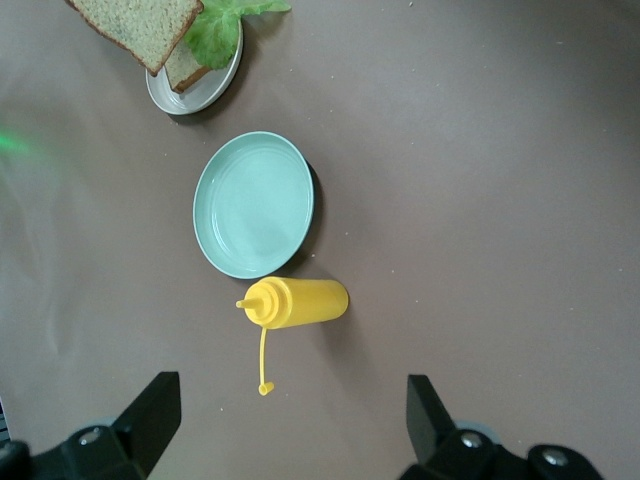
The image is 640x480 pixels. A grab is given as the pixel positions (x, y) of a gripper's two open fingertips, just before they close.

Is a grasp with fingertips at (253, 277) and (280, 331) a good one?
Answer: Yes

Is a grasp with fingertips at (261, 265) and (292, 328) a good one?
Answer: No

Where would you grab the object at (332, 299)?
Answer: [[250, 274], [280, 336]]

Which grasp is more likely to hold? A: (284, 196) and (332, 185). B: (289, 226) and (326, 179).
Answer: A

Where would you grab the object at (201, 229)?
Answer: [[283, 196], [330, 178]]

